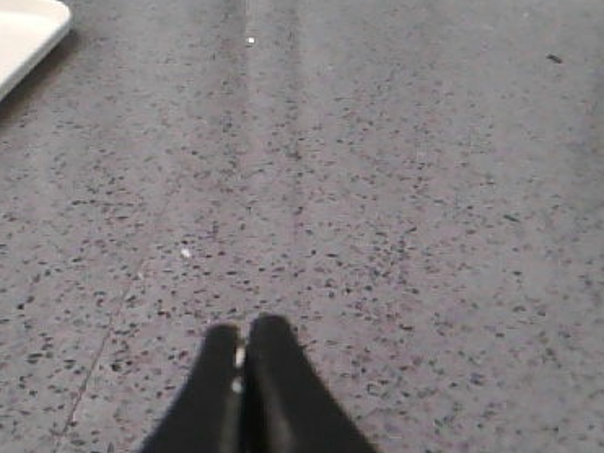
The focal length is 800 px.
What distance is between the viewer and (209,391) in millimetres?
92

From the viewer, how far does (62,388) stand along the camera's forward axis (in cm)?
20.7

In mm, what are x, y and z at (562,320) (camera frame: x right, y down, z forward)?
(77, 27, 249)

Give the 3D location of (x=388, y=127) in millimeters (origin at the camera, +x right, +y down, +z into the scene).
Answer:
(38, -43, 351)

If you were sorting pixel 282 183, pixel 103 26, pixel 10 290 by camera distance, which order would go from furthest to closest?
pixel 103 26
pixel 282 183
pixel 10 290

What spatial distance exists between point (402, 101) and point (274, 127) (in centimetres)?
6.9

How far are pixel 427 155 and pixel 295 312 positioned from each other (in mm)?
118

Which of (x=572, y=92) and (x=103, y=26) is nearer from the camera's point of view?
(x=572, y=92)

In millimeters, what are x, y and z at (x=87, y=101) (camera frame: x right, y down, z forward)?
(-96, -56, 350)

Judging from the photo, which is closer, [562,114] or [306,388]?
[306,388]

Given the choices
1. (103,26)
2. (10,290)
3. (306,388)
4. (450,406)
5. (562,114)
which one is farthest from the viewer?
(103,26)

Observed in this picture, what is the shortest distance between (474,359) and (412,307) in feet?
0.084

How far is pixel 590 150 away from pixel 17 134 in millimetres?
238

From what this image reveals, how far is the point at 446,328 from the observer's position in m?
0.242

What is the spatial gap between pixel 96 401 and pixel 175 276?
55mm

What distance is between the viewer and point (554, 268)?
0.272 metres

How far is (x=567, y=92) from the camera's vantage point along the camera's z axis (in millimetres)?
399

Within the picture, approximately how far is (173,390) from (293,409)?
129mm

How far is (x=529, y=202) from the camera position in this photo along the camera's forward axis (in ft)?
1.005

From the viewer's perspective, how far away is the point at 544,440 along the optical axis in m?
0.209

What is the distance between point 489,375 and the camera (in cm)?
22.6

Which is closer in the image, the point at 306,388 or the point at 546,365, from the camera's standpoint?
the point at 306,388

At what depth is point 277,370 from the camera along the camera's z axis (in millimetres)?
97
